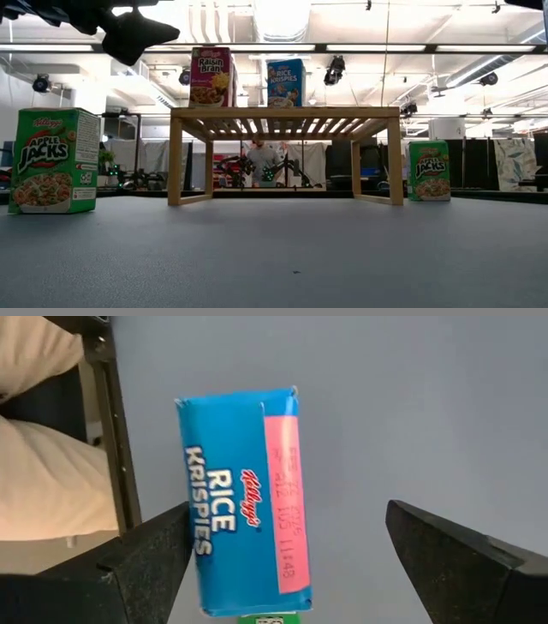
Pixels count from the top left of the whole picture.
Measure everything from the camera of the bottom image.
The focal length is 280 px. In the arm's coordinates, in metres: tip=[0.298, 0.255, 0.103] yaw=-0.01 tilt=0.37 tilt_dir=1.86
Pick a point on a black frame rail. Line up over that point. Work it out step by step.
Black frame rail: pixel (112, 444)
Where the gripper would land: (298, 515)
Error right in the image: about -0.142 m
Error up in the image: about 0.037 m
Image right, in the arm's axes = (cos(yaw), sin(yaw)) = (cos(-0.01), sin(-0.01)) = (1.000, -0.010)
Image up, in the arm's axes = (-sin(yaw), cos(yaw)) = (0.010, 1.000)
Move = error right * image right + error up * image up = -0.142 * (1.000, -0.010) + 0.037 * (0.010, 1.000) = (-0.142, 0.038) m
New position = tip + move = (0.298, 0.255) + (-0.142, 0.038) = (0.156, 0.293) m
Distance to move = sqrt((-0.142)^2 + 0.038^2) = 0.147 m
Already lined up (within 0.02 m)? 0.147 >= 0.02, so no
